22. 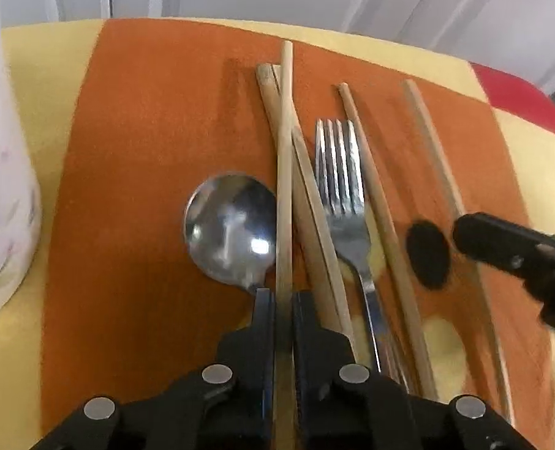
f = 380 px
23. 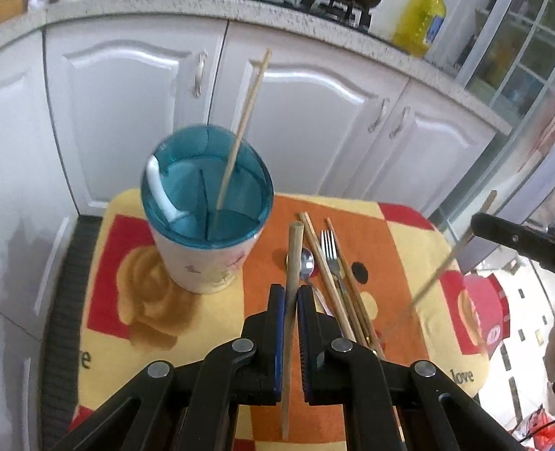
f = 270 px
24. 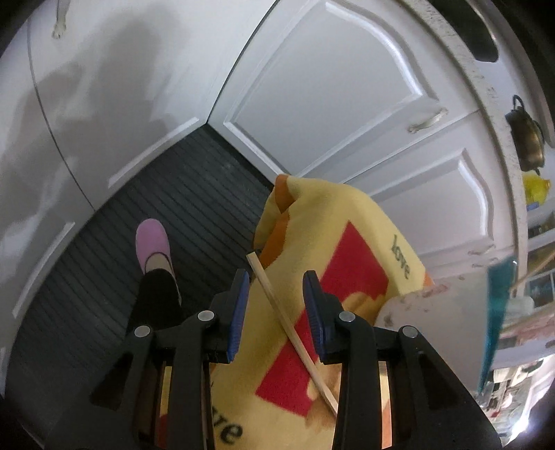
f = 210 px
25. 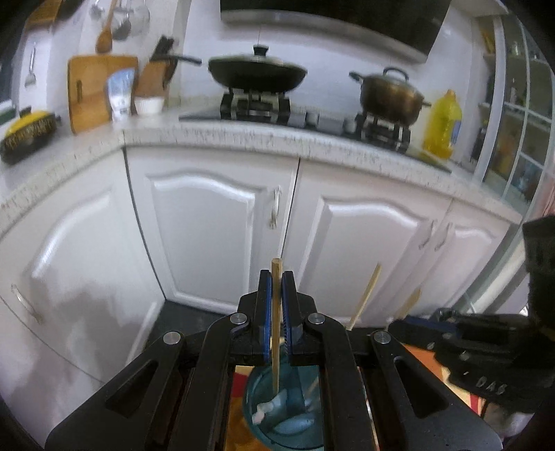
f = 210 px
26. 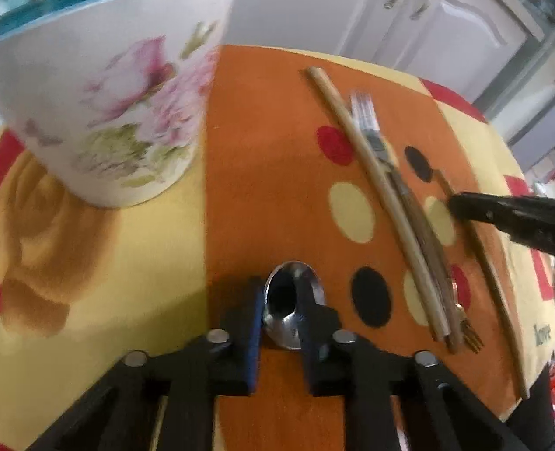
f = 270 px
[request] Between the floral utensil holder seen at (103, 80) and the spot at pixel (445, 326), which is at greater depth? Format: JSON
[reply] {"value": "spot at pixel (445, 326)"}
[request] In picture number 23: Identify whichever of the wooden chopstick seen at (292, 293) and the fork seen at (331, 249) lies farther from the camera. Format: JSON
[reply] {"value": "fork"}
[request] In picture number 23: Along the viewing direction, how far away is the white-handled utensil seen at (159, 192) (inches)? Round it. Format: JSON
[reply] {"value_in": 9}
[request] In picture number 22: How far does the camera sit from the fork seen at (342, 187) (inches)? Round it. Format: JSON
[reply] {"value_in": 7}
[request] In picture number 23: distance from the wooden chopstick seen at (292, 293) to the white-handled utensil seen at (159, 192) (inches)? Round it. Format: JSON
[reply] {"value_in": 7}
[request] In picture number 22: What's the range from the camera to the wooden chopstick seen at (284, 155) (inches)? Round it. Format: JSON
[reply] {"value_in": 6}
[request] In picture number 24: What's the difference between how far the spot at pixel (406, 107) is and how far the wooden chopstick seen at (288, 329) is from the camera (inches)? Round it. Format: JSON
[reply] {"value_in": 8}
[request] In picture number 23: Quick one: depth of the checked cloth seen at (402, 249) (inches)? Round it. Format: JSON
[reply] {"value_in": 17}
